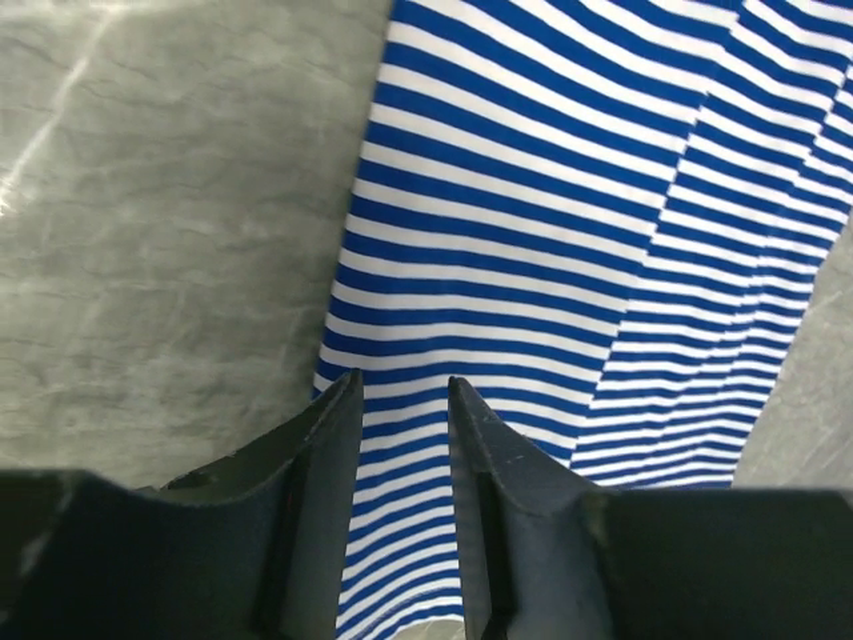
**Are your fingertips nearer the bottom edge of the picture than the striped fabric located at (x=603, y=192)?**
yes

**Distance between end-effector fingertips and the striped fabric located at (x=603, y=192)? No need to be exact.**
10 centimetres

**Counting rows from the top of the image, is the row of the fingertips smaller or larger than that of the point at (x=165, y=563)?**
smaller

